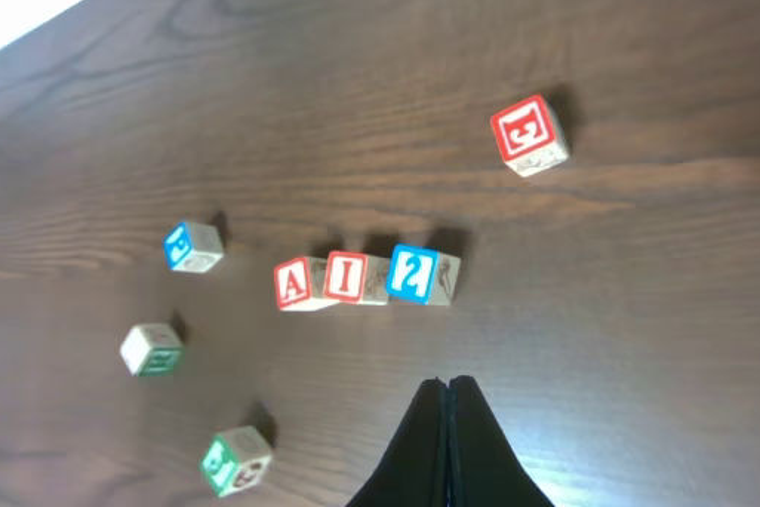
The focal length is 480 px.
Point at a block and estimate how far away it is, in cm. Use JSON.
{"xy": [526, 128], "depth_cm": 25.3}
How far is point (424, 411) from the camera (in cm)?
7.9
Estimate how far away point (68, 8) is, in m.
0.617
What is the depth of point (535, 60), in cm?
29.0
